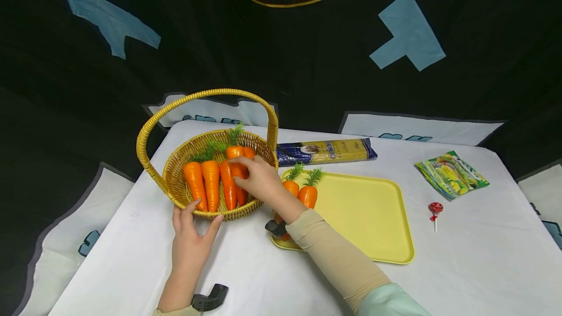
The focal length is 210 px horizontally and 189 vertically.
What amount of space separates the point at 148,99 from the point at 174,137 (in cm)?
13.4

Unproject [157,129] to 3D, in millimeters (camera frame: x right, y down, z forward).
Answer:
(-375, -89, 618)

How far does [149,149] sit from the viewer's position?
582 millimetres

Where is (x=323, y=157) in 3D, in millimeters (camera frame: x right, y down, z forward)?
(99, -1, 581)

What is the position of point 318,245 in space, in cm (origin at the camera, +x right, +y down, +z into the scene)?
(5.1, 16.0, 34.7)

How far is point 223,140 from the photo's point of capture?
1.856ft

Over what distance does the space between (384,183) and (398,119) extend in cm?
22.3

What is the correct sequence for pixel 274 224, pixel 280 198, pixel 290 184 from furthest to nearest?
1. pixel 290 184
2. pixel 274 224
3. pixel 280 198

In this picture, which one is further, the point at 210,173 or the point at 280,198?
the point at 210,173

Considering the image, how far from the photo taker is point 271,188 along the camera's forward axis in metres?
0.394

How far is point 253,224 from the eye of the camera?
0.481 metres

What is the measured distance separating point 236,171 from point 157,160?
258mm

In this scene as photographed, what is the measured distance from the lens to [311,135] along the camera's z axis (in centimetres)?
66.5

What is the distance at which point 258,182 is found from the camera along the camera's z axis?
0.404m

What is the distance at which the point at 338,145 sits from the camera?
60.9cm

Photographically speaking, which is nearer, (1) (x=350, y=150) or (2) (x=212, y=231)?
(2) (x=212, y=231)

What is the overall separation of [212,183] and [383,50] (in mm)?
487

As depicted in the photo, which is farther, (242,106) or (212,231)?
(242,106)

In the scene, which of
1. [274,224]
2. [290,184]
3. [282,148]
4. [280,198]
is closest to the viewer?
[280,198]

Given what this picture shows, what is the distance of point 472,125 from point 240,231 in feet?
2.242

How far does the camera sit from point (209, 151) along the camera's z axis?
1.769 ft

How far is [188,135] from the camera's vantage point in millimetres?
654

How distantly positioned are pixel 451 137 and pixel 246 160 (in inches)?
24.03
